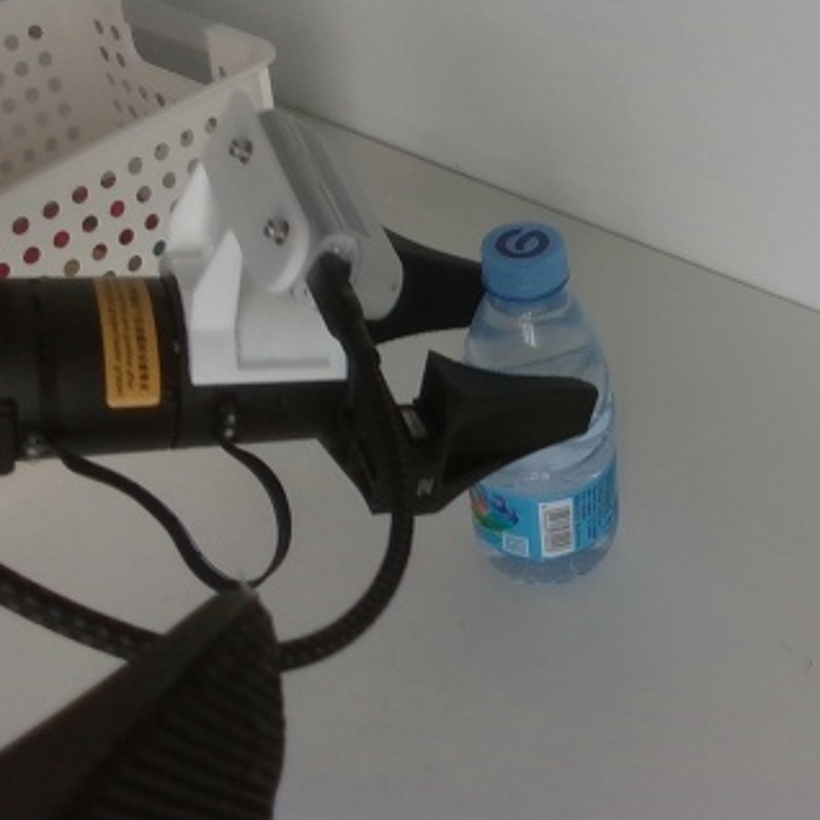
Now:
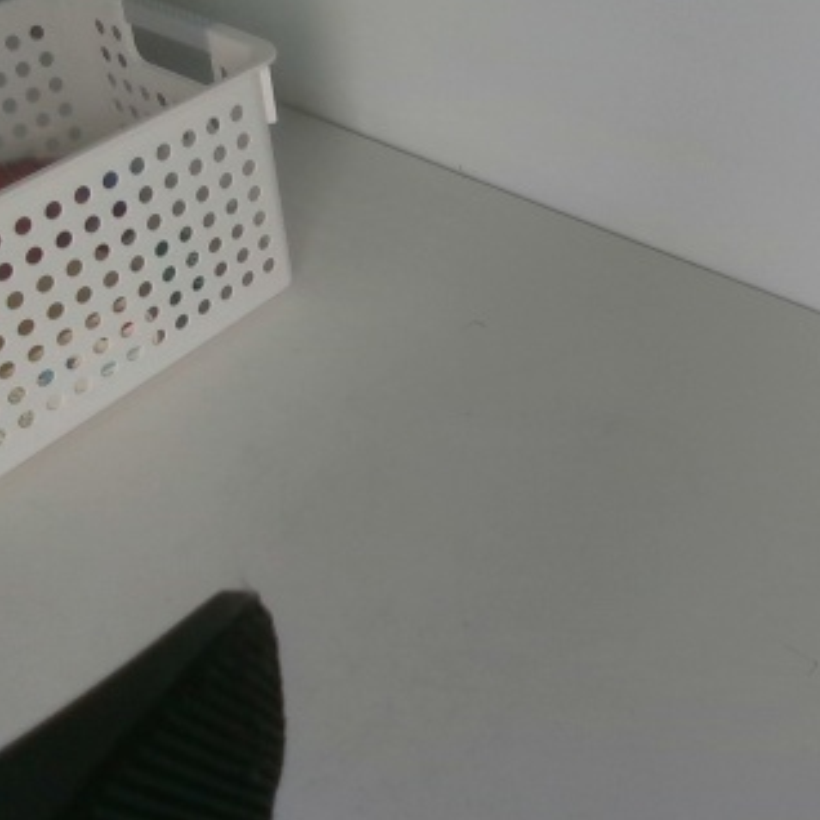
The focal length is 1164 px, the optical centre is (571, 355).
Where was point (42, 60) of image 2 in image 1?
[41, 60]
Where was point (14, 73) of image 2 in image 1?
[13, 73]
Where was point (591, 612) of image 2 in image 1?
[591, 612]
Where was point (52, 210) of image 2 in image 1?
[50, 209]
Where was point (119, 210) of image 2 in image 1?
[117, 209]
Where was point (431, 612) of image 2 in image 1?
[431, 612]
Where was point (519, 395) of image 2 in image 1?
hidden
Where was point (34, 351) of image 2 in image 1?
hidden
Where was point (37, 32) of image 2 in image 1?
[36, 32]
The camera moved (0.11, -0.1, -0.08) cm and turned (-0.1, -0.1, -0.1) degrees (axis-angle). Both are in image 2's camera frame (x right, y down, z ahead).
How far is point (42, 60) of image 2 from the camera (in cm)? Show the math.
In image 1: (41, 60)
Lens distortion: small
Without the rotation = (41, 60) rotated by (0.1, 0.1, 0.1) degrees = (44, 57)
Parallax in y = 57 - 60 = -3 px, too small to triangulate
Depth ≈ 68.7 cm
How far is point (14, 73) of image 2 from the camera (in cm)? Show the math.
In image 1: (13, 73)
Lens distortion: small
Without the rotation = (13, 73) rotated by (0.1, 0.1, 0.1) degrees = (16, 70)
Parallax in y = 70 - 73 = -3 px, too small to triangulate
Depth ≈ 67.6 cm
